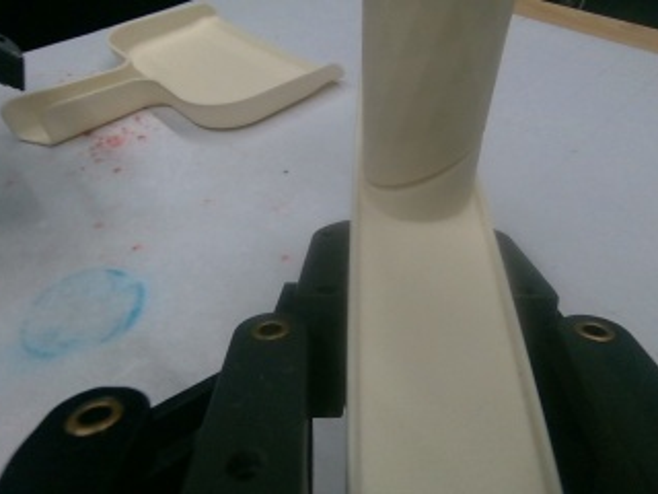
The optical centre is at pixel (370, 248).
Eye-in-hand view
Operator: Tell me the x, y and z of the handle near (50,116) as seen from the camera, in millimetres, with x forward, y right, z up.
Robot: (258, -187, 77)
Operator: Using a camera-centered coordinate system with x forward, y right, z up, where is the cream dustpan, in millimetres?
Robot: (330, -126, 135)
